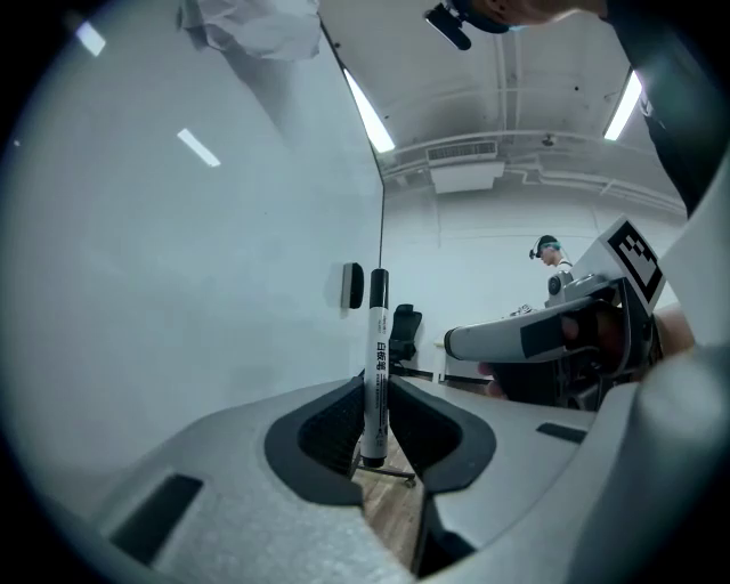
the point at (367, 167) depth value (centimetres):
56.3
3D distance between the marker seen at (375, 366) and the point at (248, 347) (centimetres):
15.2
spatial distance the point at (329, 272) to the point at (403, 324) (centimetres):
222.7
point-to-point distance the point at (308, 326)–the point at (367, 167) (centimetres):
60.6
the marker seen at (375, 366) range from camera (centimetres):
10.6
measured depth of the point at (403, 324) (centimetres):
243.9
